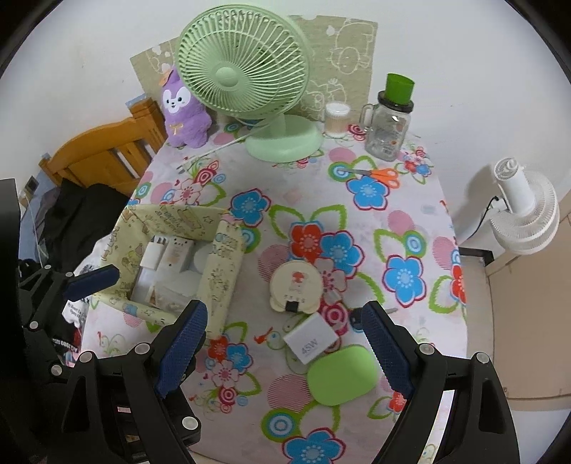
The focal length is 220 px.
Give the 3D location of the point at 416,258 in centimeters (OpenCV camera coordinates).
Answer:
(21.7, 2.2, 31.4)

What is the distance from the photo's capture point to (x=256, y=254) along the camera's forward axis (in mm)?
342

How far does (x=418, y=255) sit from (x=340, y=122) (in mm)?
321

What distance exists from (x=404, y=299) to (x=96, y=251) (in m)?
0.873

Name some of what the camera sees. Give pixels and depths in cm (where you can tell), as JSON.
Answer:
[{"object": "mint-green desk fan", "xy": [246, 75], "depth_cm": 22.9}, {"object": "bright green rounded-rectangle case", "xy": [342, 375], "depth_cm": 24.5}, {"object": "purple plush toy", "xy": [184, 111], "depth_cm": 40.4}, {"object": "white fan", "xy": [525, 214]}, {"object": "white flowered cloth", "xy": [410, 221], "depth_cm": 34.5}, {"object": "wooden chair", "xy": [104, 157], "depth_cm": 60.0}]

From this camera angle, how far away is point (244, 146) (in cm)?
47.0

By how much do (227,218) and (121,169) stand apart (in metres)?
0.779

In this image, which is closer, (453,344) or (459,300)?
(453,344)

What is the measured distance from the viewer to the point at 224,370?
26.4cm

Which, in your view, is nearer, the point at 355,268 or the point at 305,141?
the point at 355,268

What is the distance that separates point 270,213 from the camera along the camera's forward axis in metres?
0.374

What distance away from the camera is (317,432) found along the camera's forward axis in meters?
0.213

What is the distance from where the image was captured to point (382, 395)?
0.228 m

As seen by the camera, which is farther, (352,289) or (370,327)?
(352,289)

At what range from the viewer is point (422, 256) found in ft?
1.030

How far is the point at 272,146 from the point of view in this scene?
43.2 centimetres

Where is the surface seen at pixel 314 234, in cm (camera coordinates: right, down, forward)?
(4.9, -1.6, 34.9)

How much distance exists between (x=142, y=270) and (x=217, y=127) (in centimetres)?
42.1
